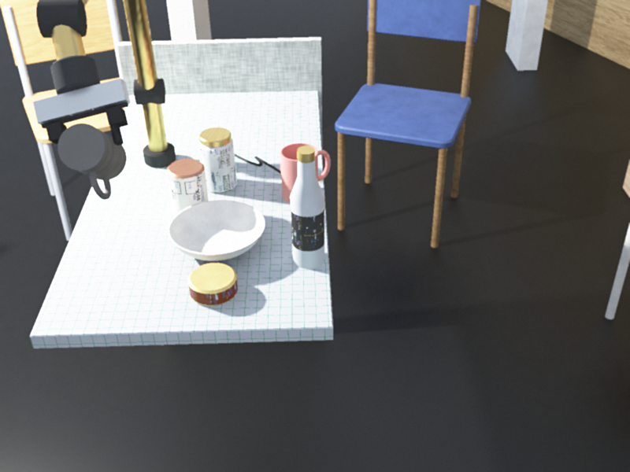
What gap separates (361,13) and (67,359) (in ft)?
11.390

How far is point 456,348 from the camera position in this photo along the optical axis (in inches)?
97.39

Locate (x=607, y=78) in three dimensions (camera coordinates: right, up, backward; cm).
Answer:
(161.6, 87.2, -420.6)

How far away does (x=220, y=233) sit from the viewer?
148.9 cm

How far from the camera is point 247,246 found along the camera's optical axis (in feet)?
4.545

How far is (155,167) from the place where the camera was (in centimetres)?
170.5

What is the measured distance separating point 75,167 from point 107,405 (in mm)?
1404

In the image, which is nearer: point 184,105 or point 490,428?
point 184,105

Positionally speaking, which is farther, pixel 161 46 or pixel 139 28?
pixel 161 46

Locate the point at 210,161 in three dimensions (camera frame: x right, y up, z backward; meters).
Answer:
(-0.215, 0.153, -1.569)

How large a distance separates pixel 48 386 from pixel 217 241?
1.197 metres

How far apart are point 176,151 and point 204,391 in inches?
34.70

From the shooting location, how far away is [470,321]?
2.582m

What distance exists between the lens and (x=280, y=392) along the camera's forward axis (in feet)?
7.650

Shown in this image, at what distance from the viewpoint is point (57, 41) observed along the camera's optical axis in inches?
43.86

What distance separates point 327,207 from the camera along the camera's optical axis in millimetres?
3181

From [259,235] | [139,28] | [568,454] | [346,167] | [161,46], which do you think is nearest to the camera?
[259,235]

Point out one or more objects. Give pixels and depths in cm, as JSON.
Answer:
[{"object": "mug", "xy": [92, 155], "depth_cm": 106.7}, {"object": "bottle", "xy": [307, 213], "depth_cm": 132.6}]
